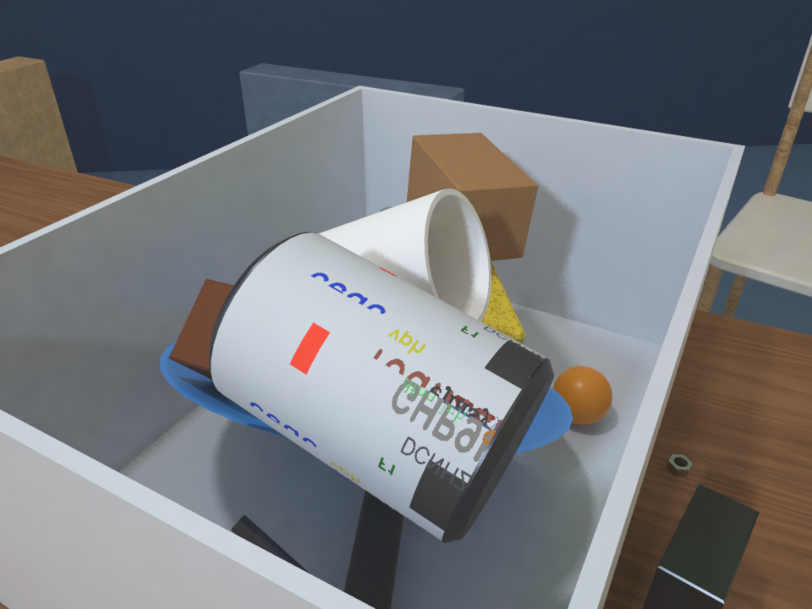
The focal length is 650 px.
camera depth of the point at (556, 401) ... 0.381m
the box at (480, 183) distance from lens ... 0.375m
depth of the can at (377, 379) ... 0.207m
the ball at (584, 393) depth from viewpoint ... 0.423m
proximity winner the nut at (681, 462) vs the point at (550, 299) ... the nut at (681, 462)
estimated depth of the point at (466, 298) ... 0.337m
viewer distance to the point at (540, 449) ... 0.427m
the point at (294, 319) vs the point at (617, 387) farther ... the point at (617, 387)
